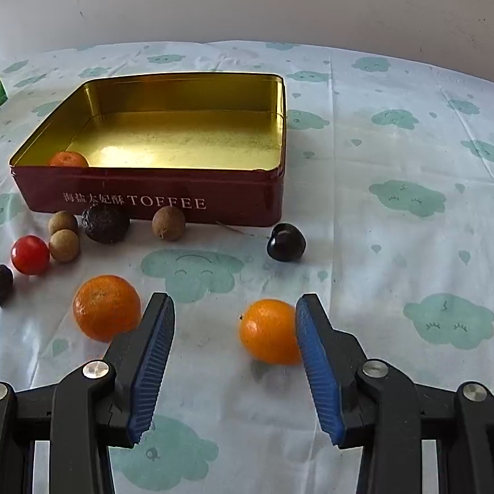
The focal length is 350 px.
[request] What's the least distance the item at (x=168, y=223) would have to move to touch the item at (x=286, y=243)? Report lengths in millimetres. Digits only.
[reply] 61
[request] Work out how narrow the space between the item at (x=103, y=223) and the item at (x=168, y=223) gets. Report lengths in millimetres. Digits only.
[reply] 21
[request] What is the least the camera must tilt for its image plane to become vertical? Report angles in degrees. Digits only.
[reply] 51
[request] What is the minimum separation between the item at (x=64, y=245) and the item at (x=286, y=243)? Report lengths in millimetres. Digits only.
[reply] 138
